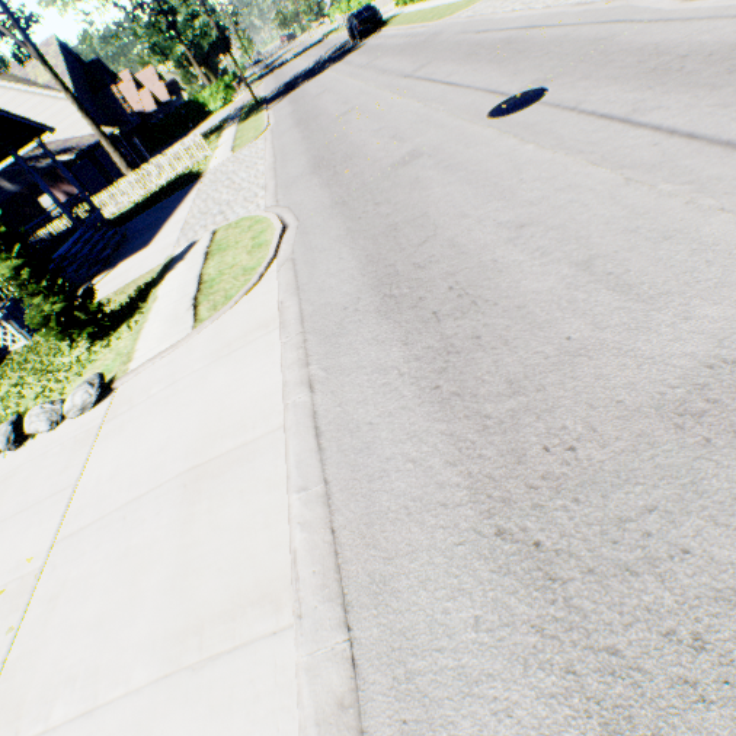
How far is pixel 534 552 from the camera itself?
9.99 ft

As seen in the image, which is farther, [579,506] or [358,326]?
[358,326]

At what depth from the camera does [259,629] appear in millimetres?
3420

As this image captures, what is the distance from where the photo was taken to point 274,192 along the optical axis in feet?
41.2

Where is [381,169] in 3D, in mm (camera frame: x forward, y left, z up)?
(9897, -268, 4250)

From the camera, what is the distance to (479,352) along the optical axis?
4.55m

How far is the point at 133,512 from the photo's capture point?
200 inches

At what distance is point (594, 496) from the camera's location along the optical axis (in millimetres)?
3136

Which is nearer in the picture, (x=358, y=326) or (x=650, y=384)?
(x=650, y=384)

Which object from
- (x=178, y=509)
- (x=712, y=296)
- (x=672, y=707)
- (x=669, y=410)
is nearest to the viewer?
(x=672, y=707)

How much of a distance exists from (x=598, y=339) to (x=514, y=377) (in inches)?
29.6

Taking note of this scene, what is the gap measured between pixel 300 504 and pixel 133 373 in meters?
5.17

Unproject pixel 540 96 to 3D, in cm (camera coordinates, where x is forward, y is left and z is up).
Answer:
(876, -318, 505)

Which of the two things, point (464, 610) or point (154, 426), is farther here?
point (154, 426)

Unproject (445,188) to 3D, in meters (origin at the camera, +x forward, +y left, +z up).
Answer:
(7.67, -1.25, 2.96)

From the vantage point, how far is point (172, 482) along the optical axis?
512 centimetres

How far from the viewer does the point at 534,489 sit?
3.34 metres

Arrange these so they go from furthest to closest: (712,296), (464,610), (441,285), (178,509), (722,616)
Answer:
(441,285)
(178,509)
(712,296)
(464,610)
(722,616)

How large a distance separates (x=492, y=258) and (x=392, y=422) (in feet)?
8.28

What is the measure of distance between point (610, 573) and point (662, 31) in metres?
9.83

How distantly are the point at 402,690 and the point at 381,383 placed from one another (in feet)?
8.84

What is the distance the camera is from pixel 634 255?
4.59 meters

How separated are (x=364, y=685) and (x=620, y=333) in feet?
10.7
